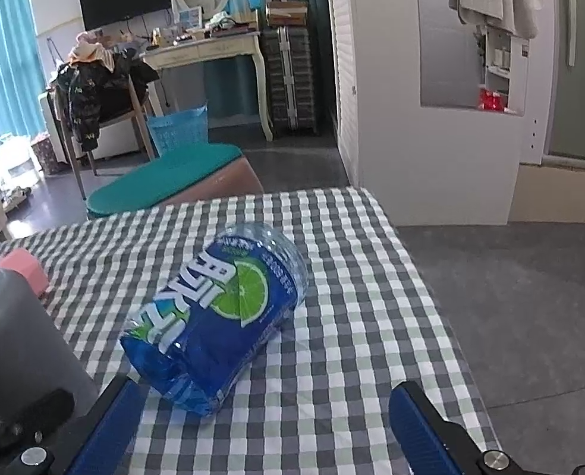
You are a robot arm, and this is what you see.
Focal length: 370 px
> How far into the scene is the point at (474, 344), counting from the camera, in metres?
0.86
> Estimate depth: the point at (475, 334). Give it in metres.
0.89
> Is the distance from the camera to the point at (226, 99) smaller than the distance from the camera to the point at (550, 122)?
nope
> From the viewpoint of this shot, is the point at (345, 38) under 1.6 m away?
yep
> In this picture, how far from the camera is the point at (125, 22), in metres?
2.24
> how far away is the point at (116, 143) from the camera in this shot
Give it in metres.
2.40
